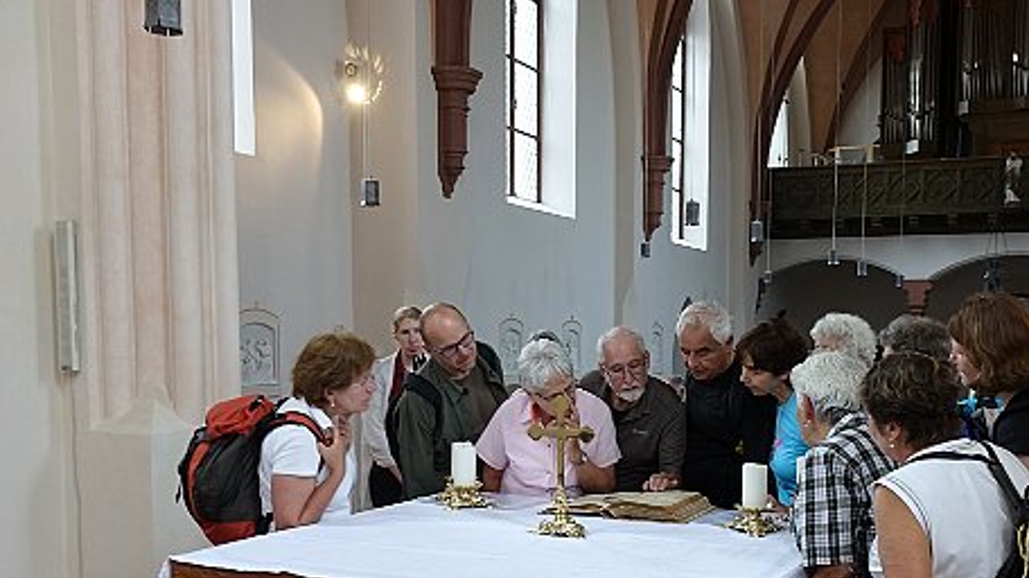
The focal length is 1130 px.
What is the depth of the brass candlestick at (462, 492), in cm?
392.0
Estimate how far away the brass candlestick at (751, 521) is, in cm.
346.5
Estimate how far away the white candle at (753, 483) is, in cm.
344.3
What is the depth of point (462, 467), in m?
3.883
